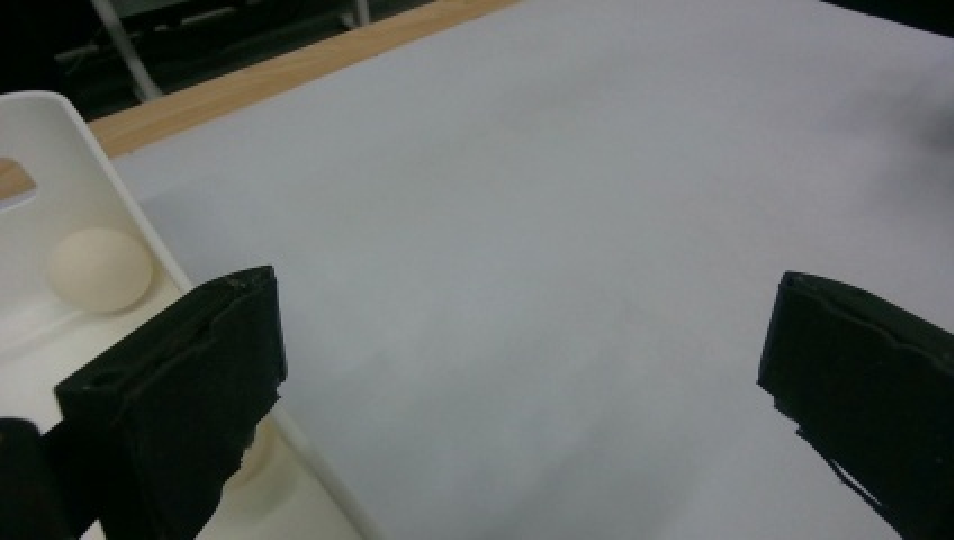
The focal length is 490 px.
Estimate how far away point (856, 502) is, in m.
0.187
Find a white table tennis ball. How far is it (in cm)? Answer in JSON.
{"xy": [100, 264], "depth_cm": 21.9}
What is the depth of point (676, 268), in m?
0.263
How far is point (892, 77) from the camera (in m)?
0.397
